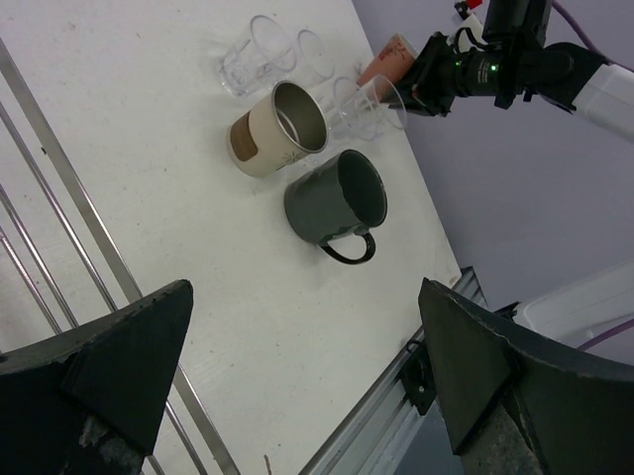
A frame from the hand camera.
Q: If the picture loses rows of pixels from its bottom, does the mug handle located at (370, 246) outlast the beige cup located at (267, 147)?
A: No
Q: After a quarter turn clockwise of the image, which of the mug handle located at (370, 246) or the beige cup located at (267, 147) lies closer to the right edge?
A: The beige cup
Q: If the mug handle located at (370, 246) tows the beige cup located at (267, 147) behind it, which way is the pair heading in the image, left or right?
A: Right
